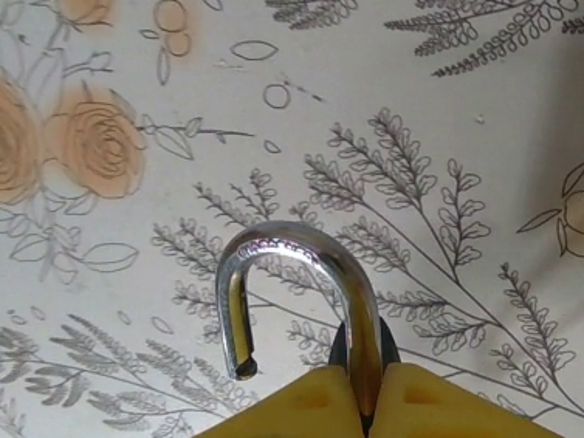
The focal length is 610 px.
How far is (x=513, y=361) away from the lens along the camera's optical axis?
0.126m

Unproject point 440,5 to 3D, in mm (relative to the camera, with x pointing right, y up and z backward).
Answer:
(28, 41, -111)

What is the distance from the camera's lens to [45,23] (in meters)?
0.158

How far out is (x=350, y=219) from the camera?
0.440 feet

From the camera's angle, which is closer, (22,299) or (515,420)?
(515,420)

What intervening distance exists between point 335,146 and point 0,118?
0.103m

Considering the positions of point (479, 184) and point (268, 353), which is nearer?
point (479, 184)

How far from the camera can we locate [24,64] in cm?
16.6

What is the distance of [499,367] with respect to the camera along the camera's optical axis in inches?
5.06

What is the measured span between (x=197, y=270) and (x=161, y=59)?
2.10 inches

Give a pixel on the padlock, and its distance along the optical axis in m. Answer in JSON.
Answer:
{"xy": [296, 239], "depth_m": 0.092}

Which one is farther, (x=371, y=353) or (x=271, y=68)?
(x=271, y=68)

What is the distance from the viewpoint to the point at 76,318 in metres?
0.187

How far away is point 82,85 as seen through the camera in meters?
0.159

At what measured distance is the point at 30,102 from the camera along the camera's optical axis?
0.169m

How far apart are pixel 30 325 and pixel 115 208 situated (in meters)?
0.059

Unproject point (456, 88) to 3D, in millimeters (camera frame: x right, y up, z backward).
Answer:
(32, 25, -114)

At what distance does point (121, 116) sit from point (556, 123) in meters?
0.104
